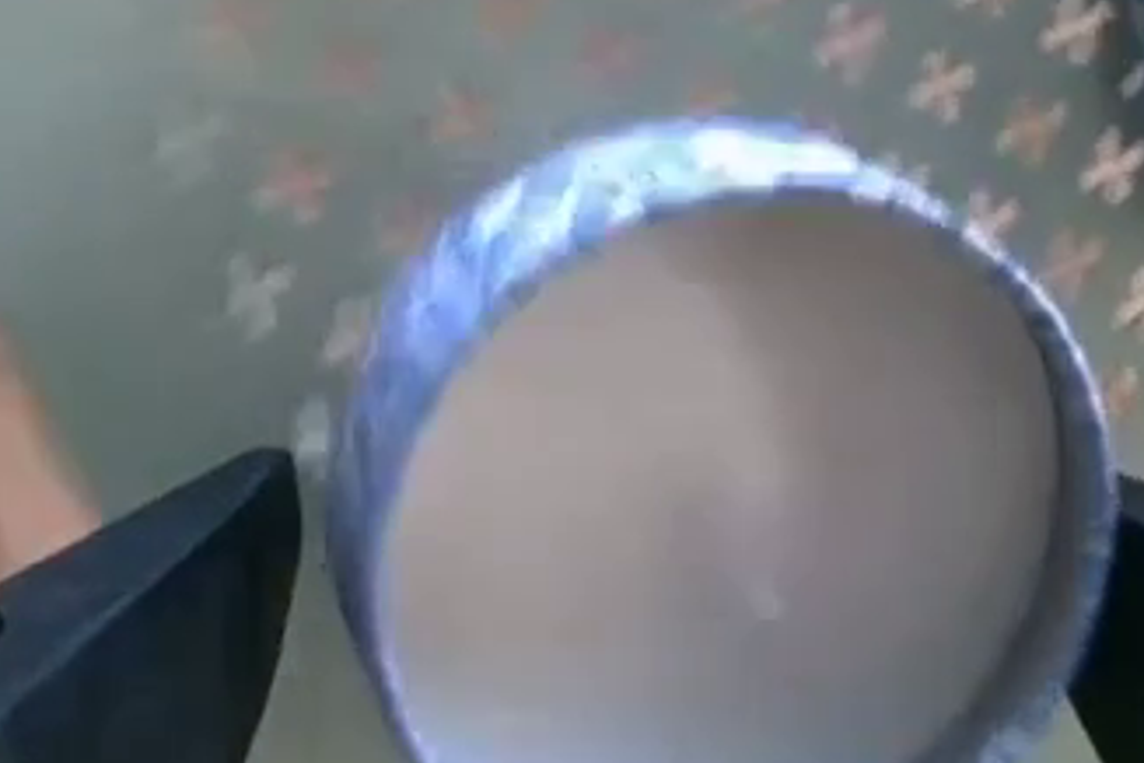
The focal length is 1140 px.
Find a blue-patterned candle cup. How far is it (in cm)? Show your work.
Position in the image: (725, 484)
Edges: (351, 401), (1078, 643)
Span in the image = sqrt((1078 - 351)**2 + (643 - 401)**2) = 766 px
Actual span ~ 5.8 cm
Depth = focal length * actual span / span in the image = 1140 * 5.8 / 766 = 8.6 cm
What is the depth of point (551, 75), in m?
0.11
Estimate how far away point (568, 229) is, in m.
0.07
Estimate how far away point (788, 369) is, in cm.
8.0
